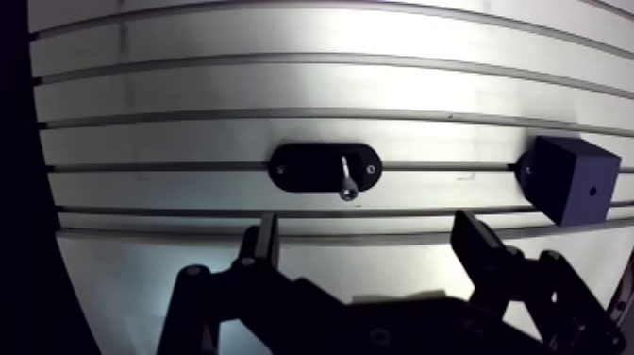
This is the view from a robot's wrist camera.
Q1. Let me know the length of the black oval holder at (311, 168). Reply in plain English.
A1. Tip to tip, the black oval holder at (311, 168) measures about 10.4 centimetres.

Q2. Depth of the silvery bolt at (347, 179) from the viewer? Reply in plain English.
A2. From the viewpoint of this photo, the silvery bolt at (347, 179) is 29.7 centimetres away.

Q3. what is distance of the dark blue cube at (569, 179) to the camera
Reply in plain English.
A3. In camera coordinates, the dark blue cube at (569, 179) has a depth of 27.6 centimetres.

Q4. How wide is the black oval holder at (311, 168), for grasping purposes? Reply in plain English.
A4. The black oval holder at (311, 168) is approximately 4.4 centimetres in width.

